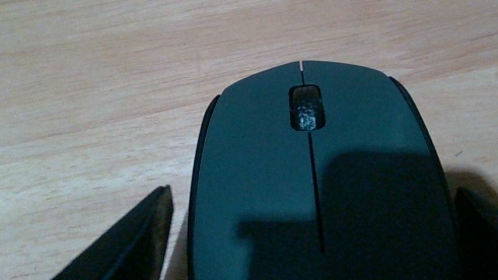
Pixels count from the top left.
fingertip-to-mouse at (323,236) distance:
2.2 cm
